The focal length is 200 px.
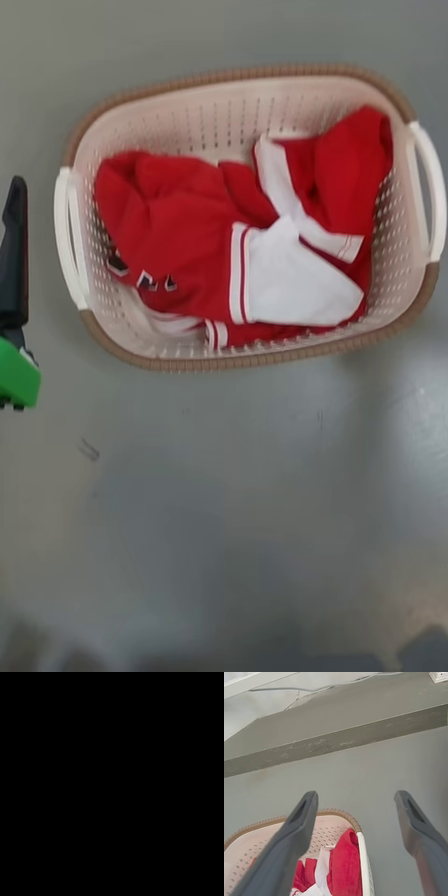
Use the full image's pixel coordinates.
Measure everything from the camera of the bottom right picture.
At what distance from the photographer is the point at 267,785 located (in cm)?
68.2

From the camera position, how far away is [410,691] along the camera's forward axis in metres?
0.600

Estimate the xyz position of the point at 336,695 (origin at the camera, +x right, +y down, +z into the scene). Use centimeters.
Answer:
(0.2, -34.3, 75.4)

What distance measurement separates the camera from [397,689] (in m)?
0.632

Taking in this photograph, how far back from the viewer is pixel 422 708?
1.735 ft

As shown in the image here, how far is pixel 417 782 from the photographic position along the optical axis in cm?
47.1

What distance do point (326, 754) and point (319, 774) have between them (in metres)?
0.088

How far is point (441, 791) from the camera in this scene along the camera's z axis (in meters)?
0.434

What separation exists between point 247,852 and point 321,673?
2.283 feet

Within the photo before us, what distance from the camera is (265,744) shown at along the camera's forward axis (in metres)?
0.703

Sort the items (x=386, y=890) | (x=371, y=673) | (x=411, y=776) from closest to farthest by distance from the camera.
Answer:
(x=386, y=890) < (x=411, y=776) < (x=371, y=673)

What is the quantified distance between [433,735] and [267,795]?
21.27 inches

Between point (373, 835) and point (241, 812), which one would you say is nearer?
point (373, 835)

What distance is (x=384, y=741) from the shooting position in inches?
23.65

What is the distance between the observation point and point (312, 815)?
0.098m

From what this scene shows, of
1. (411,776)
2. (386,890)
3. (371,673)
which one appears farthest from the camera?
(371,673)

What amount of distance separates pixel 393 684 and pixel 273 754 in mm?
477

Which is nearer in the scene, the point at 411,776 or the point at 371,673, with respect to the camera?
the point at 411,776

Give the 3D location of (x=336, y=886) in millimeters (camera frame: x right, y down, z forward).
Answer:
(2, 170, 327)

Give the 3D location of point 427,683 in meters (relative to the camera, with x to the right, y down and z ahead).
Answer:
(0.290, -0.317, 0.592)

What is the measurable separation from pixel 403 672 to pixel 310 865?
0.686 m

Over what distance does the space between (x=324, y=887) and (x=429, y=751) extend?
16.60 inches
